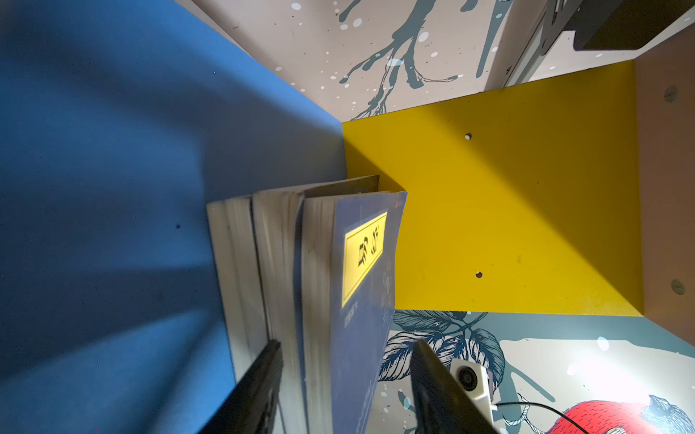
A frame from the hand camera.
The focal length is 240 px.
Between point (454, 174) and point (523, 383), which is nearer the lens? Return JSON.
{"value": "point (454, 174)"}
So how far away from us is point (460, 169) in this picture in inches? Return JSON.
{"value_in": 9.5}
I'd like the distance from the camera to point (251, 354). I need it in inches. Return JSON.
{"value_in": 3.9}
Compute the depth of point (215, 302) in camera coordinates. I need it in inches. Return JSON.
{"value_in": 3.9}
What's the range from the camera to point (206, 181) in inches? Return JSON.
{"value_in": 3.9}
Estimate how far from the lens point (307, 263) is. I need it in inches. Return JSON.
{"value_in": 3.4}
